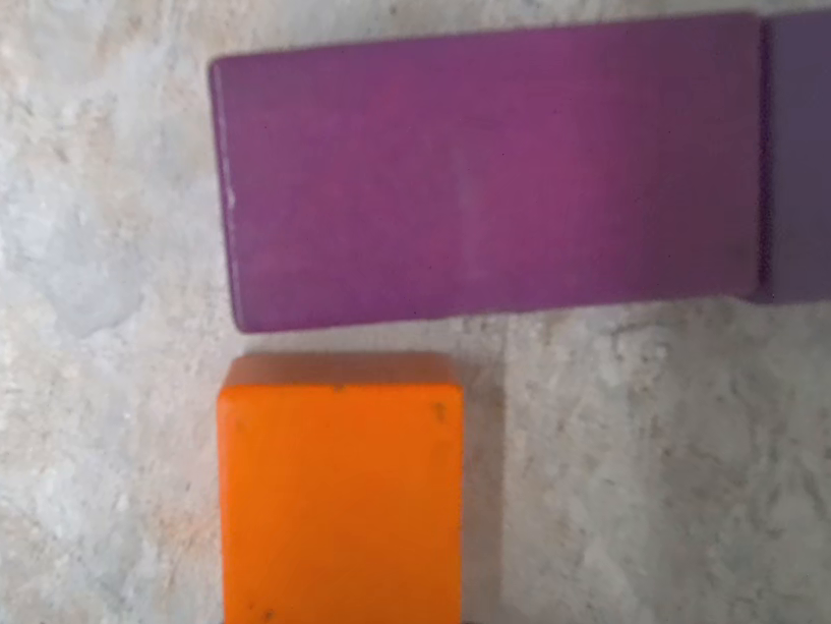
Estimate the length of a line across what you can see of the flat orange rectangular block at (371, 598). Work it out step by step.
True size ≈ 2.8 cm
Endpoints: (224, 598), (461, 598)
Size in the image = 461 - 224 = 237 px
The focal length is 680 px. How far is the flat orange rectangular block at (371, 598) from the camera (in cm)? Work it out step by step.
Distance from the camera = focal length × true size / size in the image = 680 × 2.8 / 237 = 8.0 cm
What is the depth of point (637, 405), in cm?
9.9
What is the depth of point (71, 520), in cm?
10.1
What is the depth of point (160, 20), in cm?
9.1
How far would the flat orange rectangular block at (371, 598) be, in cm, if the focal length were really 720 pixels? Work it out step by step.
Distance from the camera = focal length × true size / size in the image = 720 × 2.8 / 237 = 8.5 cm
